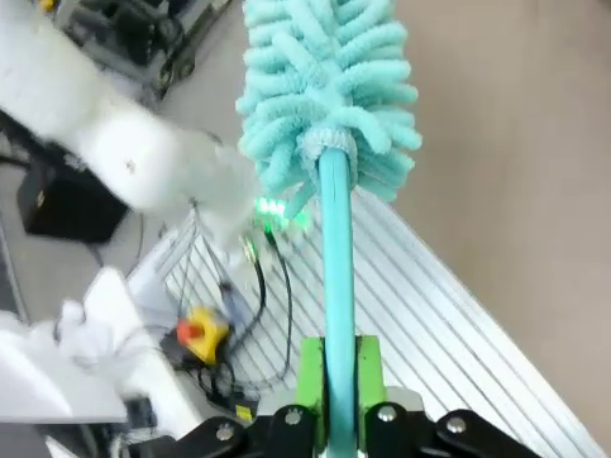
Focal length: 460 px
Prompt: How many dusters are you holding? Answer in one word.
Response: One

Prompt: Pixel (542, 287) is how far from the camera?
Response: Depth: 48.4 cm.

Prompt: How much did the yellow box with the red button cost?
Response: Can't tell from the photo.

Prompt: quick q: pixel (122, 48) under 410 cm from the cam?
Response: yes

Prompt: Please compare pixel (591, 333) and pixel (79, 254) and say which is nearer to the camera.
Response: I'd say pixel (591, 333).

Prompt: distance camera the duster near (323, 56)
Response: The duster near (323, 56) sits about 14.2 cm away.

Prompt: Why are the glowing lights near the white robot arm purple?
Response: The glowing lights near the white robot arm are green, not purple.

